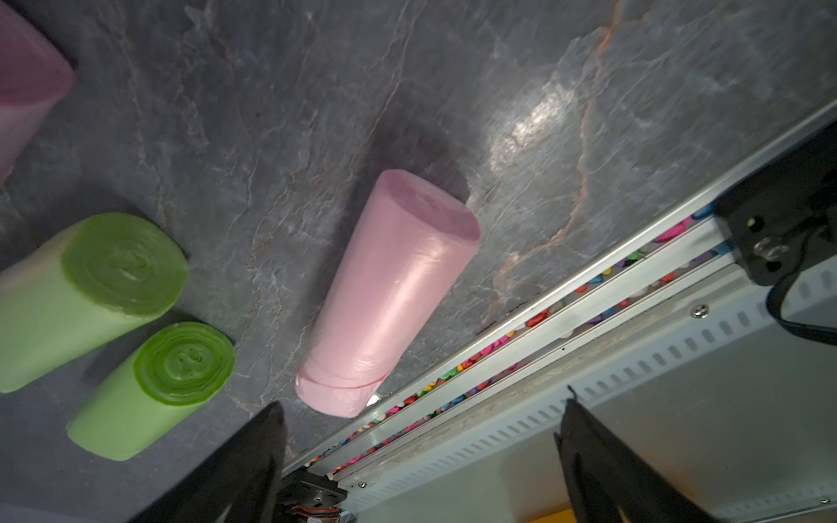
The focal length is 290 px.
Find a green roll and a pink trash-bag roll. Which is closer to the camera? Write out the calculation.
Green roll: pixel (178, 369), depth ≈ 16.7 cm
Pink trash-bag roll: pixel (414, 244), depth ≈ 11.1 cm
Comparison: 11.1 < 16.7
Closer: pink trash-bag roll
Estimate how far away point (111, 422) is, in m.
0.170
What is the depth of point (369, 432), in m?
0.269
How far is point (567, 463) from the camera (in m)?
0.081
